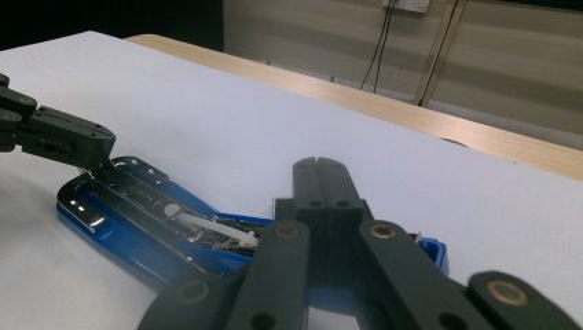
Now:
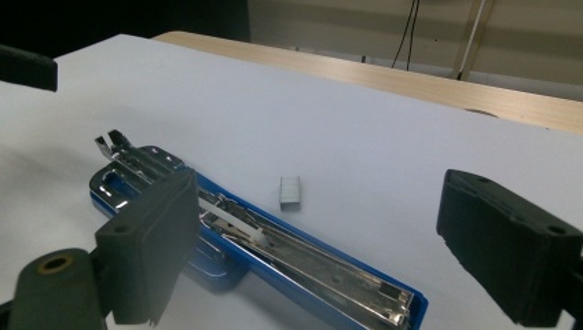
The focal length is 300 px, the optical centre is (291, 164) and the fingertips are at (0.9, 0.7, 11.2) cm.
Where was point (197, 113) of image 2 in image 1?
[179, 123]
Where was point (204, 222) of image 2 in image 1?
[200, 244]
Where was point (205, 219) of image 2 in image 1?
[201, 240]
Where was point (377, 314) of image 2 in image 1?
out of view
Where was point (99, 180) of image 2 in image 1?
[70, 193]
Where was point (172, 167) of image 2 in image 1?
[155, 182]
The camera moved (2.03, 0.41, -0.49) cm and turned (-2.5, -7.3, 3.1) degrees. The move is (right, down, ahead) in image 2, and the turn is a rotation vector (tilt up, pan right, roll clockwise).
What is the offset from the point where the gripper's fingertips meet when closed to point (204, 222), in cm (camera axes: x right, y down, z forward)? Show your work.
Match in image 1: (200, 244)
Lens distortion: small
With the camera's turn undone = (200, 244) rotated by (2.5, 7.3, -3.1) degrees = (245, 232)
Parallax in x = 245 - 204 = 41 px
Pixels from centre = 245 - 291 = -46 px
Depth = (focal length * move right - pixels from centre * move ahead) / parallax = (300 * 2.03 - (-46) * (-0.49)) / 41 = (609 - 22.54) / 41 = 586.46 / 41 = 14.3 cm
Right of the camera = (x - centre x) * depth / focal length = (204 - 291) * 14.3 / 300 = -4.1 cm
Down from the camera = (y - centre y) * depth / focal length = (222 - 164) * 14.3 / 300 = 2.8 cm
From the fingertips = (right, down, depth) - fingertips = (-4.1, 2.8, 14.3) - (0.9, 0.7, 11.2) = (-5.0, 2.1, 3.1) cm
Would closing now pinch that exact spot? no
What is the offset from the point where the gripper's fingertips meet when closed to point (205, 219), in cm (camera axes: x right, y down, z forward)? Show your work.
Match in image 1: (201, 240)
Lens distortion: small
With the camera's turn undone = (201, 240) rotated by (2.5, 7.3, -3.1) degrees = (246, 228)
Parallax in x = 246 - 205 = 41 px
Pixels from centre = 246 - 291 = -45 px
Depth = (focal length * move right - pixels from centre * move ahead) / parallax = (300 * 2.03 - (-45) * (-0.49)) / 41 = (609 - 22.05) / 41 = 586.95 / 41 = 14.3 cm
Right of the camera = (x - centre x) * depth / focal length = (205 - 291) * 14.3 / 300 = -4.1 cm
Down from the camera = (y - centre y) * depth / focal length = (219 - 164) * 14.3 / 300 = 2.6 cm
From the fingertips = (right, down, depth) - fingertips = (-4.1, 2.6, 14.3) - (0.9, 0.7, 11.2) = (-5.0, 1.9, 3.1) cm
Would closing now pinch that exact spot? no
